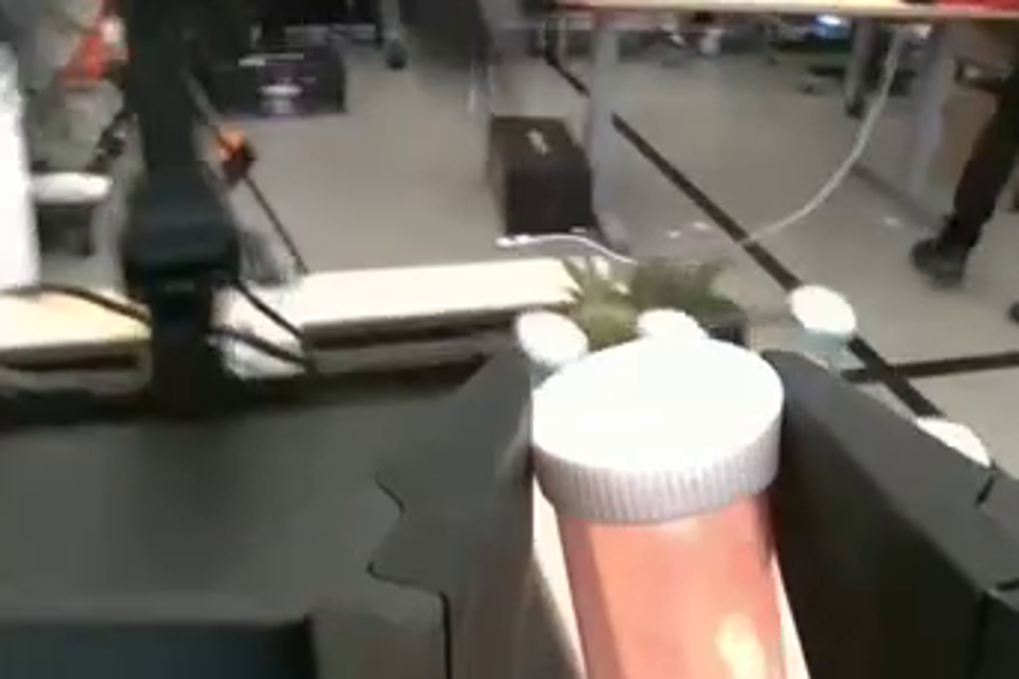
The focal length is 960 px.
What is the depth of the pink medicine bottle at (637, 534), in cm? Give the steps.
Physical size ≈ 2.0 cm
Edges: (562, 536), (771, 531)
Size in pixels = √((771 - 562)² + (536 - 531)²) = 209 px
Depth = focal length · physical size / size in pixels = 960 · 2.0 / 209 = 9.2 cm
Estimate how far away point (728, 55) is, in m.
5.162
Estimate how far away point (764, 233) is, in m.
3.120
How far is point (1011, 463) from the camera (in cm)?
212.0
